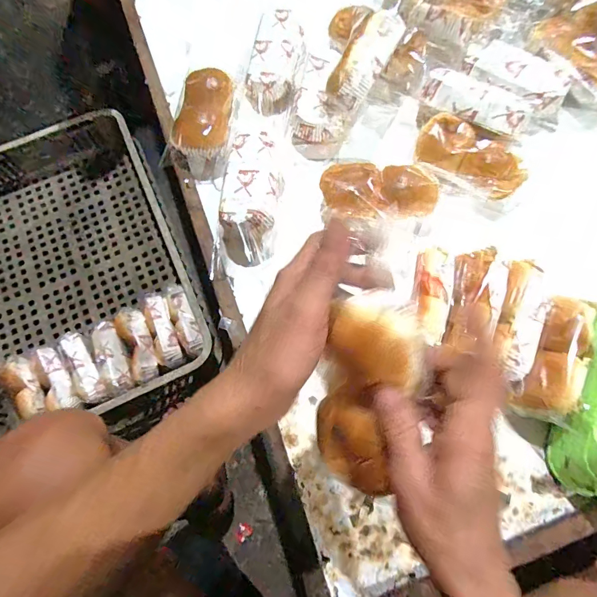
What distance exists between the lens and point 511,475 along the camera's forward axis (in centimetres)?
41.0

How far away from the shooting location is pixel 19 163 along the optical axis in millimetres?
825

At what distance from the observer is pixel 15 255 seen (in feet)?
2.645

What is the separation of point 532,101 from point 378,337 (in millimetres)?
461

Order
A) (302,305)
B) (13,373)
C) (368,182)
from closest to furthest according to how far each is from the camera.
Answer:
(302,305), (368,182), (13,373)

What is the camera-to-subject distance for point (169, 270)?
0.794 meters

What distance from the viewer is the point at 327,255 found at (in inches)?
8.60

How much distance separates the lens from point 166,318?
2.271 feet

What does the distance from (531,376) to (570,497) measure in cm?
13.2

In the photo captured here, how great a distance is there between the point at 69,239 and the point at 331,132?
1.991 feet

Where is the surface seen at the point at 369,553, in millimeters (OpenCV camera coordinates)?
(71, 255, 390)

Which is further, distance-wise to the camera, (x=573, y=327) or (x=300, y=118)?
(x=300, y=118)

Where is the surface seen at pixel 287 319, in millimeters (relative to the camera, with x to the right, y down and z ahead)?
(-6, 12, 212)

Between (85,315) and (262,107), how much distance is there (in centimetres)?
52.2

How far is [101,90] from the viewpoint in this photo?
83.8 centimetres

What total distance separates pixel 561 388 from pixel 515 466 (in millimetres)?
100

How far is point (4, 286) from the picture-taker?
783 mm

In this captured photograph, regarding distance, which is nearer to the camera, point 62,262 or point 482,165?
point 482,165

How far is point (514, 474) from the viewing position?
410mm

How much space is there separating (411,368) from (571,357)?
0.250 m

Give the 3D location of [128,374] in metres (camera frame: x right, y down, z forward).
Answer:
(-0.288, 0.128, 0.660)

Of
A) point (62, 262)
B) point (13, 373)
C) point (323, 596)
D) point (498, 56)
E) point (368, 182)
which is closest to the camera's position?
point (323, 596)

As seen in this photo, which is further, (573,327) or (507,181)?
(507,181)
